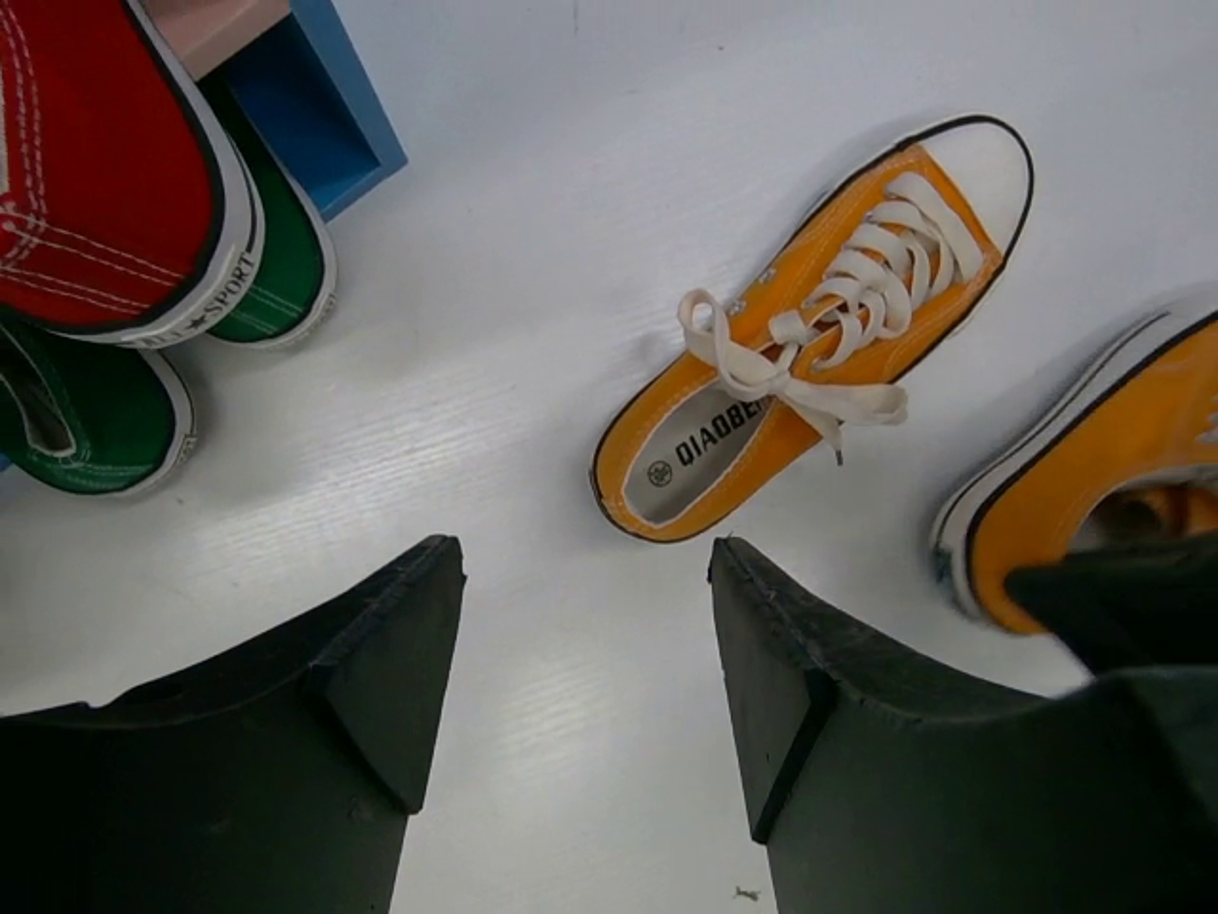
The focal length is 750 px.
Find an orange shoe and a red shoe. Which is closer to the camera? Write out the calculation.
Orange shoe: pixel (903, 248), depth ≈ 29.9 cm
Red shoe: pixel (128, 200), depth ≈ 15.4 cm
Comparison: 15.4 < 29.9
Closer to the camera: red shoe
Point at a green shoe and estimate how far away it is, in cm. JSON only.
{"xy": [96, 417], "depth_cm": 26.1}
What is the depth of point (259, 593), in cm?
33.5
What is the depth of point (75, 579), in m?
0.328
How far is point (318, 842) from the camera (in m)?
0.080
